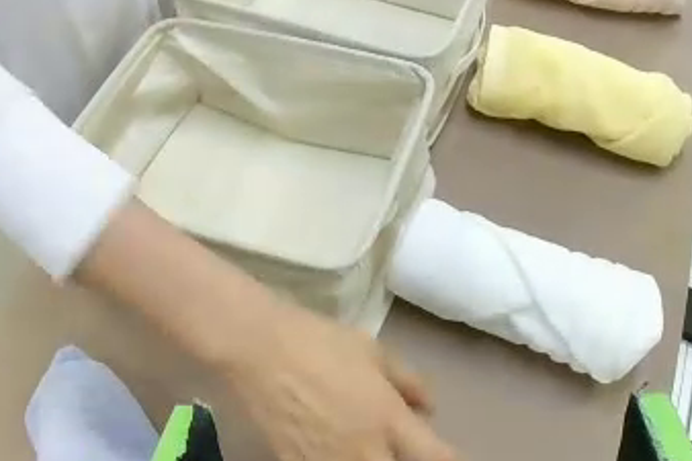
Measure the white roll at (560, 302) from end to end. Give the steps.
Real span ≈ 22.2 cm
Opposite edges: (399, 237), (656, 341)
Span in the image = √((656 - 399)² + (341 - 237)²) = 277 px
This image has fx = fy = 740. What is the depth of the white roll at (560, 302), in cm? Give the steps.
Distance from the camera = focal length × real span / span in the image = 740 × 22.2 / 277 = 59.3 cm
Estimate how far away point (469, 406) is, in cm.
59.9
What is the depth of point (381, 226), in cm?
53.6
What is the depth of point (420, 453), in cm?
41.7
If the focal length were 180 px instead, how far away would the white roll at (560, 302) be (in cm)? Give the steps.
Distance from the camera = focal length × real span / span in the image = 180 × 22.2 / 277 = 14.4 cm
